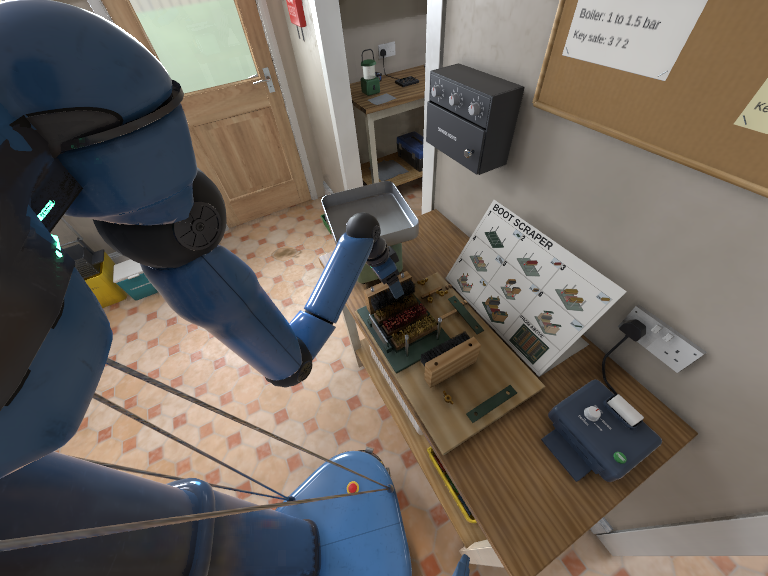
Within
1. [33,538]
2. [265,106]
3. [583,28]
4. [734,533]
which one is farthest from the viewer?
[265,106]

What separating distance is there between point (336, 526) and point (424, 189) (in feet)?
4.44

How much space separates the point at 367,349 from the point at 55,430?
157.9 centimetres

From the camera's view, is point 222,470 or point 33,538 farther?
point 222,470

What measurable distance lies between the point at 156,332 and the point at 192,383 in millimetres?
543

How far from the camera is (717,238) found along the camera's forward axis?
0.56 m

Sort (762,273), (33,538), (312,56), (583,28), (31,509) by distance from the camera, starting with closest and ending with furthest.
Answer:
(33,538) → (31,509) → (762,273) → (583,28) → (312,56)

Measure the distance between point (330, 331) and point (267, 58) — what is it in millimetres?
2328

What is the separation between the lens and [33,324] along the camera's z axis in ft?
0.44

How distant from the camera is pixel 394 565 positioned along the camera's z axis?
41.93 inches

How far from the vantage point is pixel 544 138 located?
2.544 ft

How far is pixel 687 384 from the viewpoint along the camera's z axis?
0.71 m

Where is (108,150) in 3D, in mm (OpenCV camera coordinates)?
(-191, -95, 218)

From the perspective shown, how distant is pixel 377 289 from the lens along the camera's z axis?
36.74 inches

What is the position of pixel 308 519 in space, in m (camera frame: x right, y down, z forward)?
(-0.273, 0.836, 1.139)

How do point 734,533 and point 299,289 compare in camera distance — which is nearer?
point 734,533

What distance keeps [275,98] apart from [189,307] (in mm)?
2483

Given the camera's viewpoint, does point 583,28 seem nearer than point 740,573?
Yes

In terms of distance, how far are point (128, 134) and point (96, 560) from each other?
0.42 meters

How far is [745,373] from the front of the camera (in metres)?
0.60

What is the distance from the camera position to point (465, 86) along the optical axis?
79.9 centimetres

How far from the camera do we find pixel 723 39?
1.480ft

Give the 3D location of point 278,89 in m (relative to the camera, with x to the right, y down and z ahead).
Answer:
(-0.765, -1.440, 2.288)
